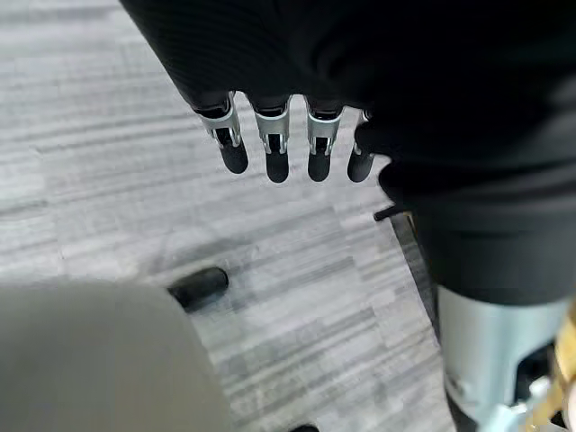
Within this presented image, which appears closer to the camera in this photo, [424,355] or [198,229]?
[198,229]

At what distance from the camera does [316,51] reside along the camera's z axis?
6.1cm

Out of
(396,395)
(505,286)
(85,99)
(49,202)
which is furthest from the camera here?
(396,395)

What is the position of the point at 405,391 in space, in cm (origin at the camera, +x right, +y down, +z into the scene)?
(23.3, 33.5, 59.3)

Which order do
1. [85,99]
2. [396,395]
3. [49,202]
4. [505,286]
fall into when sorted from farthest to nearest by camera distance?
1. [396,395]
2. [85,99]
3. [49,202]
4. [505,286]

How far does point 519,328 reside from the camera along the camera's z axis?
0.063 m

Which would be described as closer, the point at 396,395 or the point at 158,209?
the point at 158,209

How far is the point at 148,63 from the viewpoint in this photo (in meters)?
0.582

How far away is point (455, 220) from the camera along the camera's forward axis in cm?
6.0

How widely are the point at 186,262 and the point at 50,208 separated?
9.42 inches

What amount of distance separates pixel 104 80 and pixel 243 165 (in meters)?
0.565

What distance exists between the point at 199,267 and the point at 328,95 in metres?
0.491

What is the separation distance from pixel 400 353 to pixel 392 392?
0.262 feet

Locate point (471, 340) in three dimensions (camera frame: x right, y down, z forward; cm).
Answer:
(4.4, 2.7, 7.0)

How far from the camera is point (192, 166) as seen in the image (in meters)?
0.560

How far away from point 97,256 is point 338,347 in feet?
1.567

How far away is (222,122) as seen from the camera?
13.4cm

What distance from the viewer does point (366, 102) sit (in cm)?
6.3

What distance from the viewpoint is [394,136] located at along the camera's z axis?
0.202 ft

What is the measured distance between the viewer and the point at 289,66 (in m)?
0.075

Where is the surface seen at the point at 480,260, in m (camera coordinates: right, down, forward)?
(0.040, 0.006, 0.061)

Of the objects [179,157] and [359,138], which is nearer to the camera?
[359,138]

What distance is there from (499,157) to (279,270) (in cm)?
53.0
